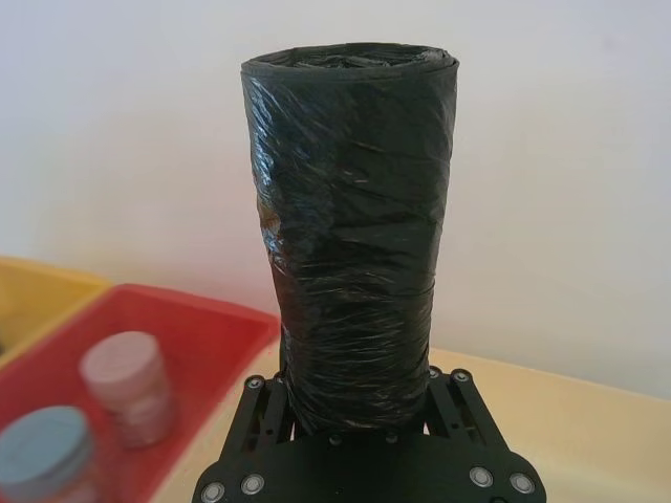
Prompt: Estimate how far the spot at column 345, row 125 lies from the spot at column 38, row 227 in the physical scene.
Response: approx. 66.7 cm

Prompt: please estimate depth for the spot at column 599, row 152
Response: approx. 24.9 cm

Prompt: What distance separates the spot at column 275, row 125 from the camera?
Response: approx. 7.7 cm

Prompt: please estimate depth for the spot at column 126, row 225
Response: approx. 51.9 cm

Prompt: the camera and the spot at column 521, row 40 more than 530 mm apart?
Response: no

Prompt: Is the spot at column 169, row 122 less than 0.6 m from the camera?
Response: yes

